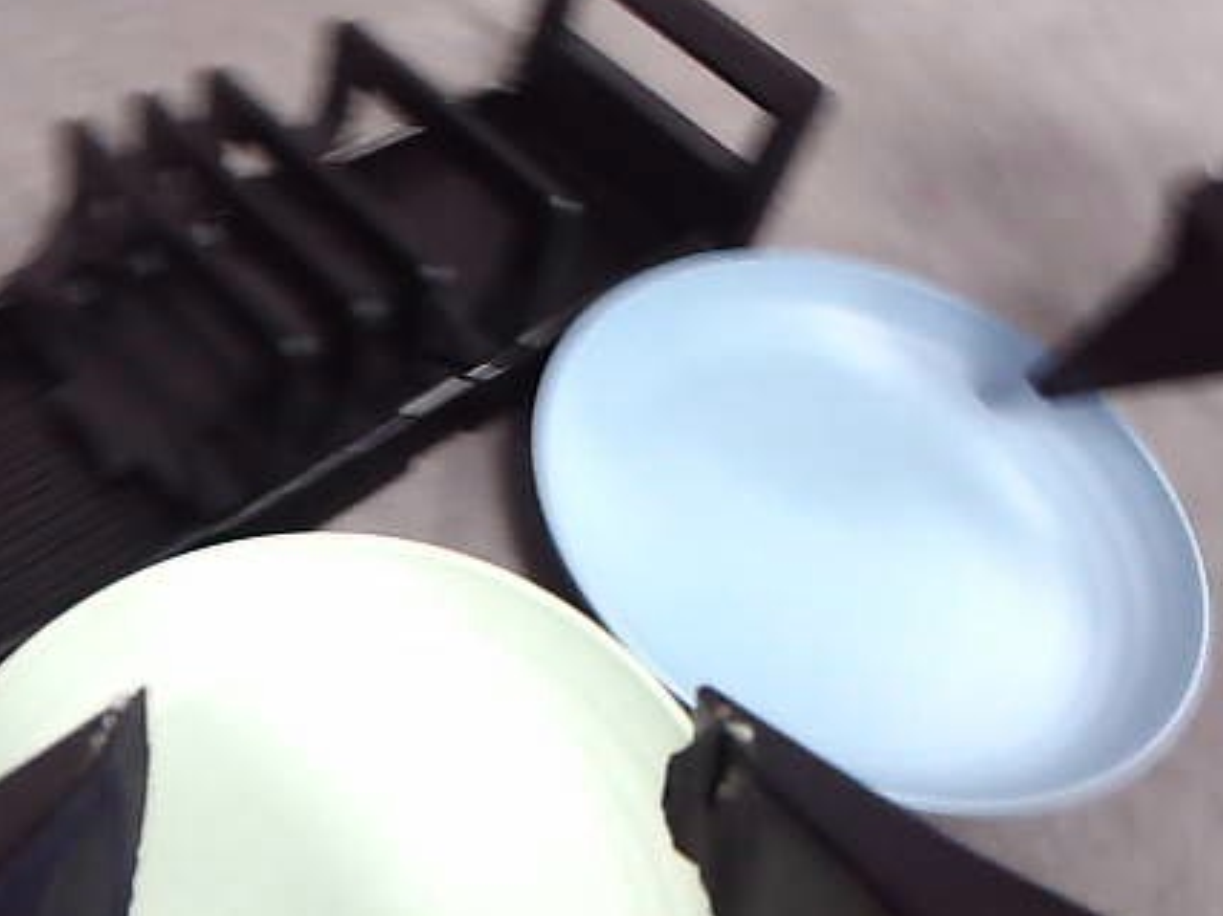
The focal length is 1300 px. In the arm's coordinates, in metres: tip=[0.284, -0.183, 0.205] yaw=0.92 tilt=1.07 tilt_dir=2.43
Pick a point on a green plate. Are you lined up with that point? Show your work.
Green plate: pixel (340, 885)
Spot straight below the gripper: below the image
Gap right in the image ≈ 0.002 m
Gap up in the image ≈ 0.065 m
Image right, in the arm's axes = (cos(yaw), sin(yaw)) = (cos(0.92), sin(0.92)) = (0.606, 0.796)
Image up, in the arm's axes = (-sin(yaw), cos(yaw)) = (-0.796, 0.606)
Move = gap right × image right + gap up × image up = 0.002 × (0.606, 0.796) + 0.065 × (-0.796, 0.606) = (-0.051, 0.041) m
Goal = tip + move = (0.284, -0.183) + (-0.051, 0.041) = (0.233, -0.142) m
Length of the move = √((-0.051)² + 0.041²) = 0.065 m
Lined up (within 0.02 m)? 0.065 ≥ 0.02, so no
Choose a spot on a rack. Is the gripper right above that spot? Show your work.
Rack: pixel (81, 400)
Spot straight below the gripper: below the image
Gap right in the image ≈ -0.080 m
Gap up in the image ≈ 0.196 m
Image right, in the arm's axes = (cos(yaw), sin(yaw)) = (cos(0.92), sin(0.92)) = (0.606, 0.796)
Image up, in the arm's axes = (-sin(yaw), cos(yaw)) = (-0.796, 0.606)
Move = gap right × image right + gap up × image up = -0.080 × (0.606, 0.796) + 0.196 × (-0.796, 0.606) = (-0.204, 0.055) m
Goal = tip + move = (0.284, -0.183) + (-0.204, 0.055) = (0.080, -0.128) m
Length of the move = √((-0.204)² + 0.055²) = 0.211 m
Lined up (within 0.02 m)? 0.211 ≥ 0.02, so no
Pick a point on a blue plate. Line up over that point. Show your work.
Blue plate: pixel (877, 524)
Spot straight below the gripper: below the image
Gap right in the image ≈ 0.167 m
Gap up in the image ≈ 0.191 m
Image right, in the arm's axes = (cos(yaw), sin(yaw)) = (cos(0.92), sin(0.92)) = (0.606, 0.796)
Image up, in the arm's axes = (-sin(yaw), cos(yaw)) = (-0.796, 0.606)
Move = gap right × image right + gap up × image up = 0.167 × (0.606, 0.796) + 0.191 × (-0.796, 0.606) = (-0.051, 0.249) m
Goal = tip + move = (0.284, -0.183) + (-0.051, 0.249) = (0.233, 0.066) m
Length of the move = √((-0.051)² + 0.249²) = 0.254 m
Lined up before the move (within 0.02 m)? 0.254 ≥ 0.02, so no
